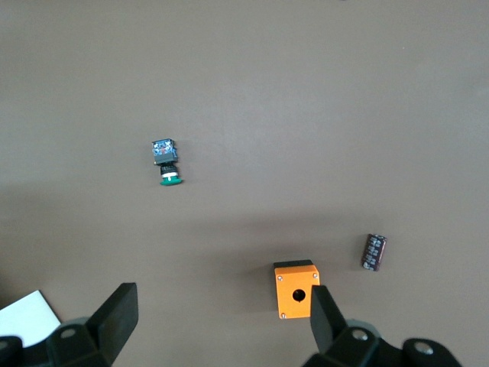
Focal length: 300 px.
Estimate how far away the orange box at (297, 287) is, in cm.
49.5
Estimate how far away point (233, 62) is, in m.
0.53
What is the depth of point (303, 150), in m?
0.54
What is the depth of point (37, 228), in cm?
55.8
